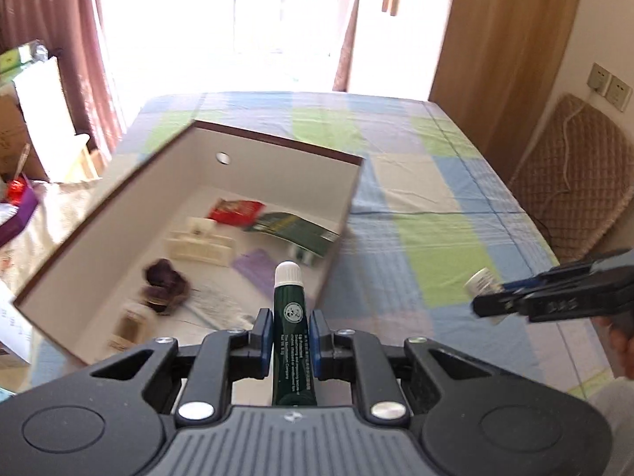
Does the red packet come in narrower than 9 cm? Format: JSON
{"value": true}
In comparison to the white cap seen at [288, 275], how is the red packet placed relative to the camera: closer or farther? Format: JSON
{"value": "farther"}
